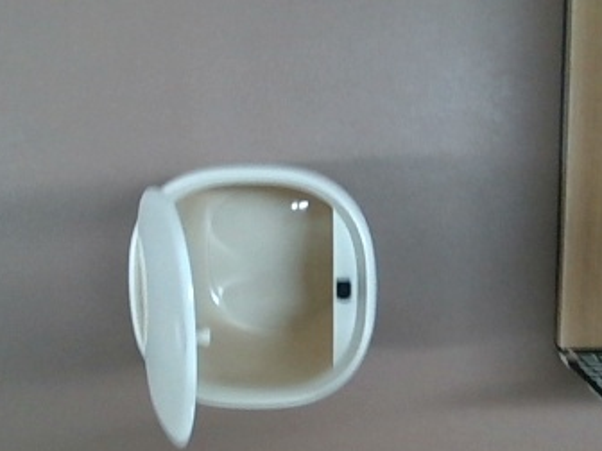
**Question:** Depth estimate for the lid near (x=165, y=317), please. [centimetres] Digits only.
**Answer:** 33.7

**Question:** farther from camera: the spot at pixel (x=515, y=339) or the spot at pixel (x=348, y=335)?
**Answer:** spot at pixel (x=515, y=339)

**Question:** Quick sanity check: the spot at pixel (x=552, y=153) more than 20 centimeters out from the camera? Write 1 for yes and 0 for no.
**Answer:** 1

**Question:** Measure how far the lid near (x=165, y=317) and the spot at pixel (x=135, y=179) are from each other. [centimetres] Digits only.
**Answer:** 19.5

**Question:** Looking at this photo, what's the depth of the spot at pixel (x=135, y=179)? [centimetres] Digits only.
**Answer:** 50.9

**Question:** Measure how far the spot at pixel (x=552, y=153) and the spot at pixel (x=348, y=335) are from each other. [centimetres] Digits only.
**Answer:** 21.8

**Question:** How far does the spot at pixel (x=323, y=13) lie from the point of view of this shot? [centimetres] Digits only.
**Answer:** 48.6

